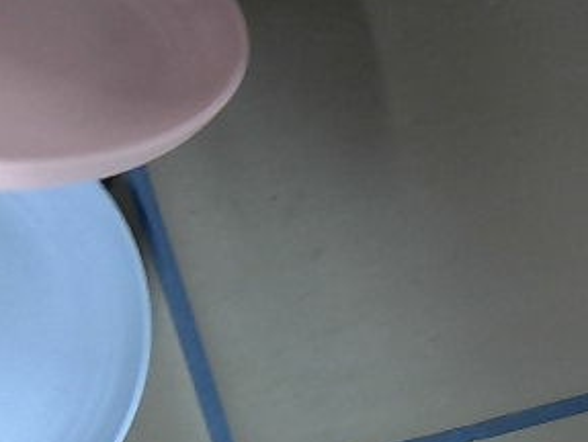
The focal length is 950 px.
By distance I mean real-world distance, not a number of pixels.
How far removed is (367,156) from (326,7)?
66 millimetres

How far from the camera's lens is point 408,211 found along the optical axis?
0.439 meters

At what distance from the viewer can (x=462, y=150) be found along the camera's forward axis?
43.5 cm

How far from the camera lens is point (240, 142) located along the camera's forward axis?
429mm

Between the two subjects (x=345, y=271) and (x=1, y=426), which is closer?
(x=1, y=426)

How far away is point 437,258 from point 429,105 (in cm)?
7.1

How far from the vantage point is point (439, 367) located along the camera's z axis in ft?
1.488

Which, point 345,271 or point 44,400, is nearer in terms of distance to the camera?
point 44,400

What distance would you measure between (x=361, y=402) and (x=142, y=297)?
5.00 inches

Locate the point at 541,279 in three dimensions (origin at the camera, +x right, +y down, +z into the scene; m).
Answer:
(0.119, 0.028, 0.448)

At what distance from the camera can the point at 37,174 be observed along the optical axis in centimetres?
26.1

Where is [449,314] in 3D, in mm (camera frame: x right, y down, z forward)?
(74, 44, 449)

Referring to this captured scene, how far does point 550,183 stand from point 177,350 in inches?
7.52

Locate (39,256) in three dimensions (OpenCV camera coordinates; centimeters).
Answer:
(-10.8, 1.6, 41.4)

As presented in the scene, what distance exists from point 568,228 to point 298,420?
159 mm

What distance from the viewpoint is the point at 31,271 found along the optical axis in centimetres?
41.5

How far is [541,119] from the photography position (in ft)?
1.428

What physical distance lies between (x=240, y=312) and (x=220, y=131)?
83mm

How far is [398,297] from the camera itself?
0.446 meters

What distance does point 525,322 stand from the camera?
452 millimetres

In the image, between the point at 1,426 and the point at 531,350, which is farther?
the point at 531,350
